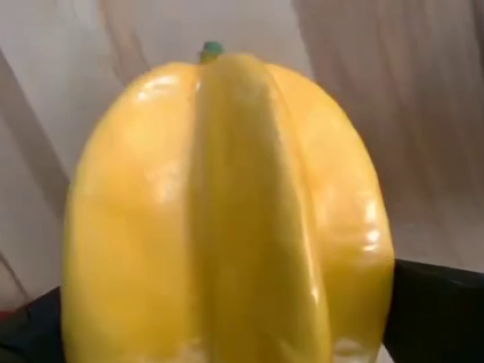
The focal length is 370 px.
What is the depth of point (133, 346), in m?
0.072
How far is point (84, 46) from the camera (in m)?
0.116
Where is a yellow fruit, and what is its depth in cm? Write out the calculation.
Location: (226, 289)
Edges: (66, 235), (388, 235)
Size in the image = 388 - 66 = 322 px
True size ≈ 6.8 cm
Depth = focal length × true size / size in the image = 370 × 6.8 / 322 = 7.8 cm
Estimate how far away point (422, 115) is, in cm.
10.7
